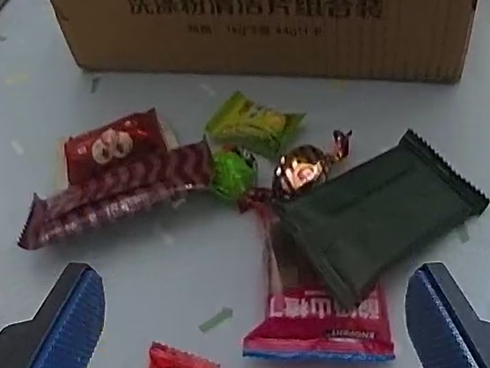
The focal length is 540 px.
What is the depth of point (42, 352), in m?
0.085
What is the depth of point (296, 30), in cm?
27.8
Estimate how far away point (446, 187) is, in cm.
23.1
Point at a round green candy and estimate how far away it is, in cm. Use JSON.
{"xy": [235, 173], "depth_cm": 23.9}
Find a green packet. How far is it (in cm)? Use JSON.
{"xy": [254, 122], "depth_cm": 26.8}
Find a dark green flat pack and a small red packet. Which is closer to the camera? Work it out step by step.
Dark green flat pack: at (376, 217), depth ≈ 21.5 cm
Small red packet: at (112, 144), depth ≈ 26.3 cm
Compare the depths: 21.5 < 26.3
Closer to the camera: dark green flat pack
